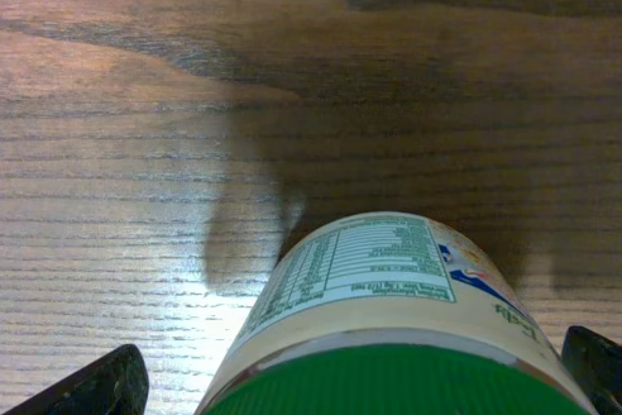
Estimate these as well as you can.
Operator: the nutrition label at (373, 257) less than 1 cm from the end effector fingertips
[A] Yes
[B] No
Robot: B
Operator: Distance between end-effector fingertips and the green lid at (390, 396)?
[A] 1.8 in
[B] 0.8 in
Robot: A
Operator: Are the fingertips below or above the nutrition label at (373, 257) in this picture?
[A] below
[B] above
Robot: A
